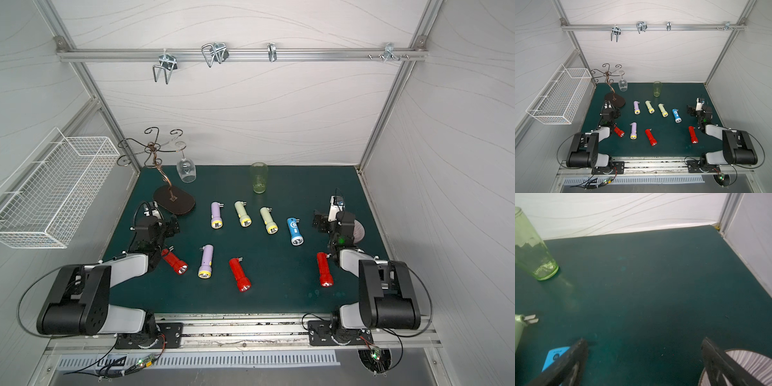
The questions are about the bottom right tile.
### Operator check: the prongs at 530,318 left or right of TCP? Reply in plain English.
In this image, the prongs at 530,318 sits on the gripper's left.

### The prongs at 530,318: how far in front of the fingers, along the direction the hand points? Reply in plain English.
The approach depth from the fingertips to the prongs at 530,318 is about 11.9 cm.

